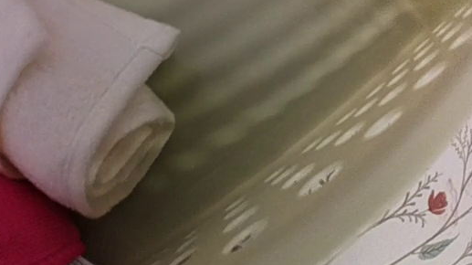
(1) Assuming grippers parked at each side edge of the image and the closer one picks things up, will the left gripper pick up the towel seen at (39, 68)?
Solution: Yes.
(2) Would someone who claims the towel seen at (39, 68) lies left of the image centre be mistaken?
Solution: No.
